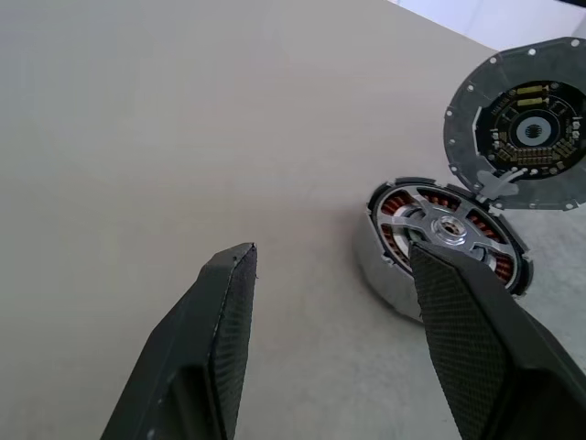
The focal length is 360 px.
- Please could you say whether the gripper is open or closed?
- The gripper is open, with a clear gap between its two black fingers.
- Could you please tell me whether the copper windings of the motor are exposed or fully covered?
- The copper windings are exposed and can be seen through the gaps in the motor's top.
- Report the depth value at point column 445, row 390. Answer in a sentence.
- The distance between the camera and point column 445, row 390 comes out to 3.3 in.
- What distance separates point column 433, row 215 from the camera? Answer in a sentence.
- The z-distance from the camera to point column 433, row 215 is 8.2 in.
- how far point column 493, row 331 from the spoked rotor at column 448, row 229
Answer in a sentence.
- Measured in 3D, the distance from point column 493, row 331 to the spoked rotor at column 448, row 229 is 5.9 in.
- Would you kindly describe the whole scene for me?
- A round silver motor with a spoked top and copper-coloured windings sits on a plain greyish-beige surface. Above it, at the right edge, is a round grey part with a dark circuit board in its middle. Two black gripper fingers reach in from the bottom of the view.
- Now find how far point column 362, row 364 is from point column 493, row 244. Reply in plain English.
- Straight-line distance, point column 493, row 244 to point column 362, row 364: 3.9 in.
